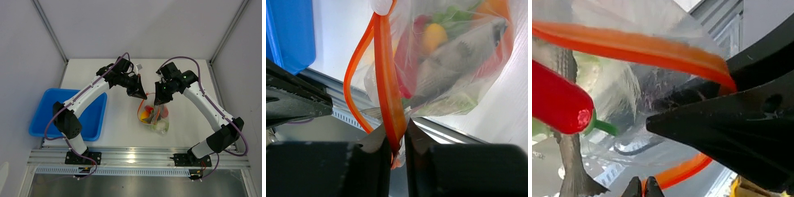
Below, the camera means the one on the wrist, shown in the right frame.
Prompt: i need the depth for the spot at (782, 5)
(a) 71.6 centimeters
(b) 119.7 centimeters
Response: a

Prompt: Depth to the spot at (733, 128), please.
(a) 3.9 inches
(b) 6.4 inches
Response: b

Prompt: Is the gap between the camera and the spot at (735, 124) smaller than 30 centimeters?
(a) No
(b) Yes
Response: b

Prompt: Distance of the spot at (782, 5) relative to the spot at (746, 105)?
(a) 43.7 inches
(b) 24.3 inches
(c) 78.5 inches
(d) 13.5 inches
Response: b

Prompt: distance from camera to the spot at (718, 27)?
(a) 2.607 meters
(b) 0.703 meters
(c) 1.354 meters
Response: b

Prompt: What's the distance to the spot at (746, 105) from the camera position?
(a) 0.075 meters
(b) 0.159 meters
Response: b

